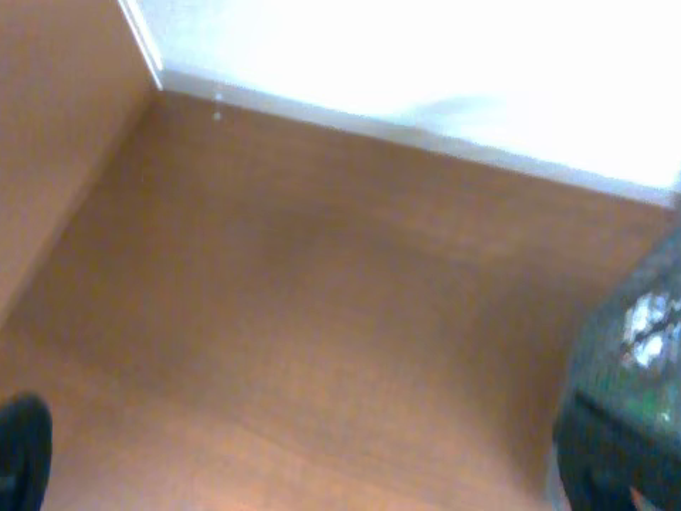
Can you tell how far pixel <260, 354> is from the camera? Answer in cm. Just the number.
49.6
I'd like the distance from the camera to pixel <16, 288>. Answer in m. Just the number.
0.536
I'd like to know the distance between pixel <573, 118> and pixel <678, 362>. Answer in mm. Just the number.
366
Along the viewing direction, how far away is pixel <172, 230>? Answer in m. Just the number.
0.562
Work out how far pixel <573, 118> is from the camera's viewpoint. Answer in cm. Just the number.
51.6
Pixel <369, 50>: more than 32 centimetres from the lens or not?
Yes
